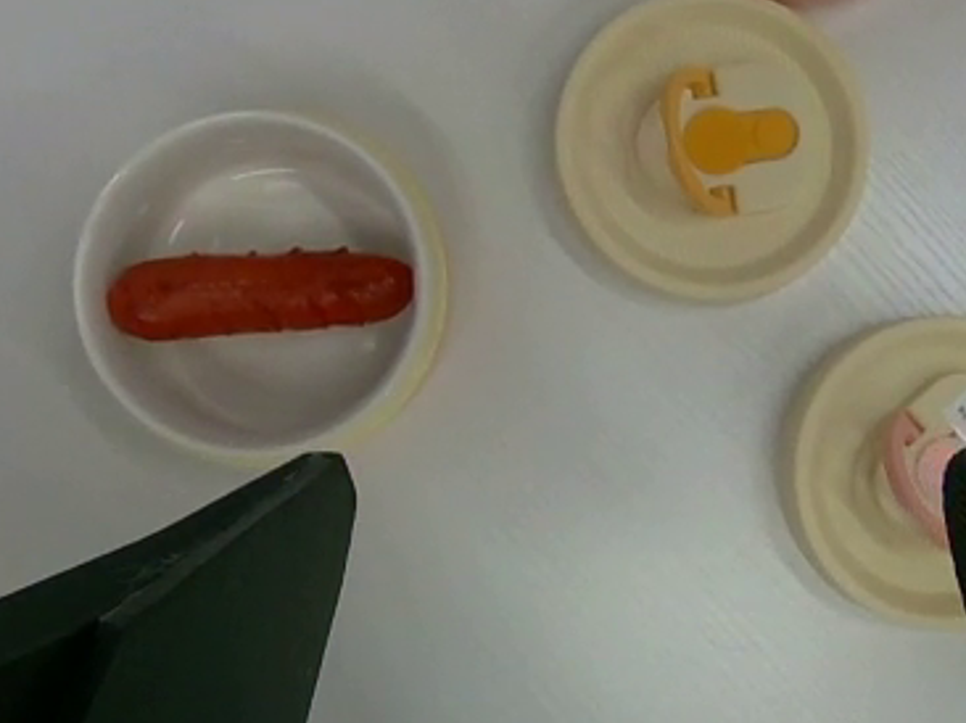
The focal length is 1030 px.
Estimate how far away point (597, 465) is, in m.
0.381
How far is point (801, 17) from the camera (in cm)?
37.8
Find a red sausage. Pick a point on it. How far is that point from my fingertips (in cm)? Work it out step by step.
Where the fingertips would meet: pixel (637, 478), depth ≈ 14.9 cm
Red sausage: pixel (186, 296), depth ≈ 32.3 cm
Ahead = object depth − fingertip depth = 32.3 − 14.9 = 17.4 cm
Right of the fingertips ≈ -14.1 cm
Down from the fingertips ≈ -3.4 cm
Distance = √(ahead² + right² + down²) = √(17.4² + (-14.1)² + (-3.4)²) = 22.7 cm
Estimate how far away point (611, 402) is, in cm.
38.3
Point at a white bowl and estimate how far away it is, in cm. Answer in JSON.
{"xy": [262, 183], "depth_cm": 36.3}
